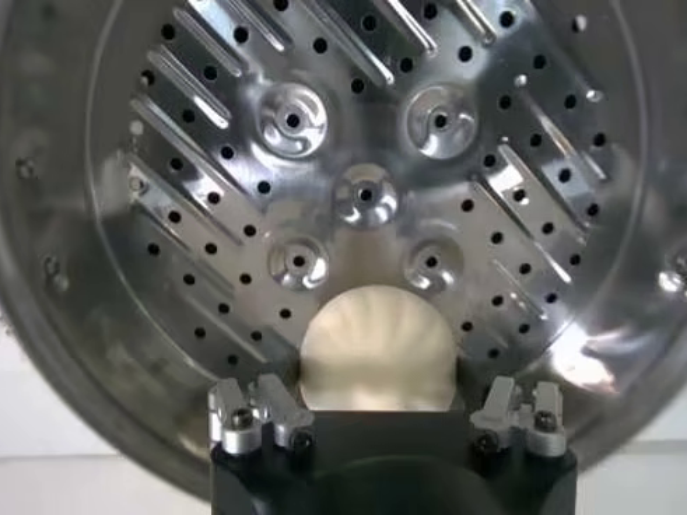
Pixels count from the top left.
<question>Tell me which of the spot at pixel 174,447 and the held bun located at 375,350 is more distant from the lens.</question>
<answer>The held bun located at 375,350</answer>
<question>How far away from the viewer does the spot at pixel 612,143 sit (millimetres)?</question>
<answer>Around 218 mm</answer>
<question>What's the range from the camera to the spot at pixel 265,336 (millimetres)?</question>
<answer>Around 265 mm</answer>
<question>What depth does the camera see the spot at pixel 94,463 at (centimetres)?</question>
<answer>Around 47.6 cm</answer>
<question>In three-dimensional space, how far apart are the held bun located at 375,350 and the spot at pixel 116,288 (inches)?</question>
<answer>Around 5.6 in</answer>
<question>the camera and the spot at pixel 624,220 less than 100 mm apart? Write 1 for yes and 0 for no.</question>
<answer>0</answer>
